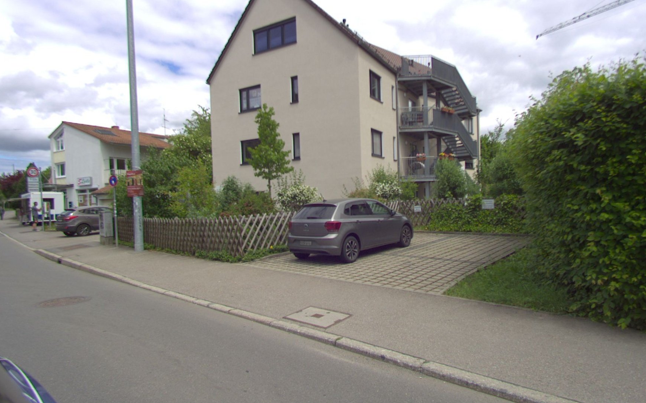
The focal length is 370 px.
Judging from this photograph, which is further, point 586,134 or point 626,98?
point 586,134

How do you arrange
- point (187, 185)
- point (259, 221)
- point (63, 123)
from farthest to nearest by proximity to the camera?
point (63, 123)
point (187, 185)
point (259, 221)

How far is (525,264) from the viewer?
6811mm

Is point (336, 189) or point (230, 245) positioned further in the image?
point (336, 189)

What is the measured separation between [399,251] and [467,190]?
5032 mm

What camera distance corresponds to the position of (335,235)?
811 cm

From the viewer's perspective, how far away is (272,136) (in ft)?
44.0

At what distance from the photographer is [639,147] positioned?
366 cm

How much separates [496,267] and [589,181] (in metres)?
3.06

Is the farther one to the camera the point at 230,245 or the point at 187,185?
the point at 187,185

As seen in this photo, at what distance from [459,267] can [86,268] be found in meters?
9.66

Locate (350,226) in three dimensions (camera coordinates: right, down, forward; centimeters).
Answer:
(62, 55, 837)

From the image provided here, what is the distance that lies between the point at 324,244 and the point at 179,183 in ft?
25.1

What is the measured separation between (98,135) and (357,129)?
31950 millimetres

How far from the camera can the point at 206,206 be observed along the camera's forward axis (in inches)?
498

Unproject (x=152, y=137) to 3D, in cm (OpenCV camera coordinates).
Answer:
(-2074, -754, 4566)

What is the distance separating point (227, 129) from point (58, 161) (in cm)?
2964

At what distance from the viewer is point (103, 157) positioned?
35694 millimetres

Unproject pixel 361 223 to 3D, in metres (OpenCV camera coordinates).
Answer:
(0.92, 0.50, 8.79)

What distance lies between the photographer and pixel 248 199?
10701mm

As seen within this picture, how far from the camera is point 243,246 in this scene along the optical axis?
364 inches

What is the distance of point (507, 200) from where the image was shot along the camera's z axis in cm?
1159

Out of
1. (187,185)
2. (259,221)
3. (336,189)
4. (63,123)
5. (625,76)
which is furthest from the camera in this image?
(63,123)
